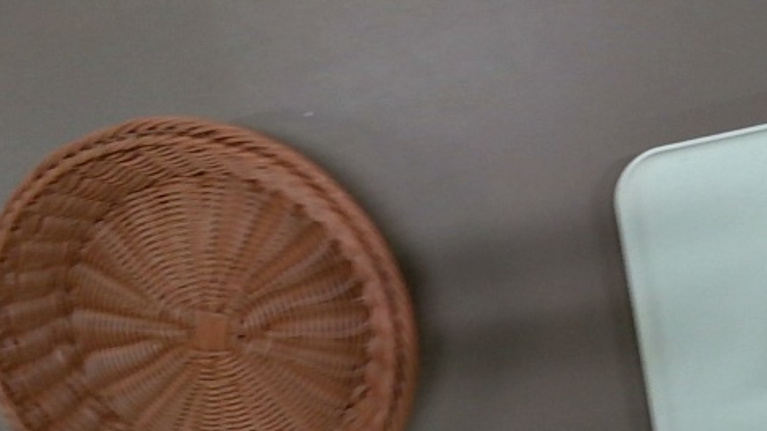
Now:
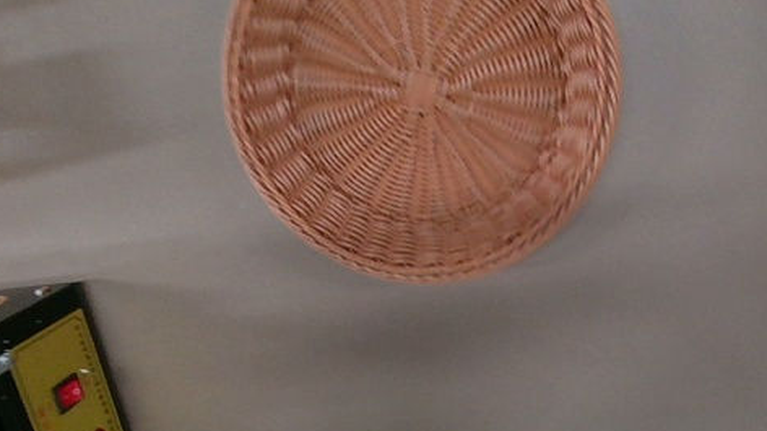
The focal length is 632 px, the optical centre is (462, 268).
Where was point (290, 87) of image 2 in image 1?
[71, 331]
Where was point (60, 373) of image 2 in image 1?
out of view
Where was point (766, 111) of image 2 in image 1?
[601, 326]
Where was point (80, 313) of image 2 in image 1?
out of view
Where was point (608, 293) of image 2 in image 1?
out of view
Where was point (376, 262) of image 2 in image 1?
out of view
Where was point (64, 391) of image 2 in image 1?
out of view
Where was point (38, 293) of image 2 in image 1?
out of view
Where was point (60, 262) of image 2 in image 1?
out of view
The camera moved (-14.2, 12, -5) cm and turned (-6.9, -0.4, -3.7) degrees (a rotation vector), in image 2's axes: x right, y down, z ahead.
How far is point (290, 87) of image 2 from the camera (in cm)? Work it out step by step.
In image 1: (71, 331)
Lens distortion: small
Without the rotation = (71, 331) rotated by (6.9, 0.4, 3.7) degrees = (77, 230)
Disparity in x = 77 - 290 = -213 px
Pixels from centre = 77 - 462 = -385 px
Depth = (focal length * move right - pixels from centre * move ahead) / disparity = (632 * (-14.2) - (-385) * (-5)) / (-213) = (-8974.4 - 1925) / (-213) = -10899.4 / (-213) = 51.2 cm
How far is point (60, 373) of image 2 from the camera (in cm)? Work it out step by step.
In image 1: out of view, so can't triangulate
Depth by eye: about 53.8 cm
